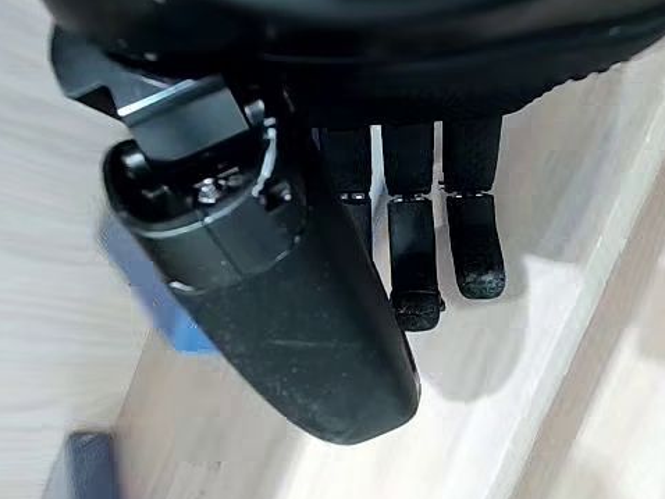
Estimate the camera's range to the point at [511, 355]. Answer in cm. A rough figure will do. Depth: 15 cm.
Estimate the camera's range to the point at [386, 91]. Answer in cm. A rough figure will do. Depth: 6 cm.
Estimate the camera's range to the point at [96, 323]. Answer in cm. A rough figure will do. Depth: 44 cm.
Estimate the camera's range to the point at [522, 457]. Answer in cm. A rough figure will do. Depth: 14 cm.
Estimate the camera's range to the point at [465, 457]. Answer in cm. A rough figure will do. Depth: 15 cm.
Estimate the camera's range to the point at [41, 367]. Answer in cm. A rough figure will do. Depth: 42 cm.
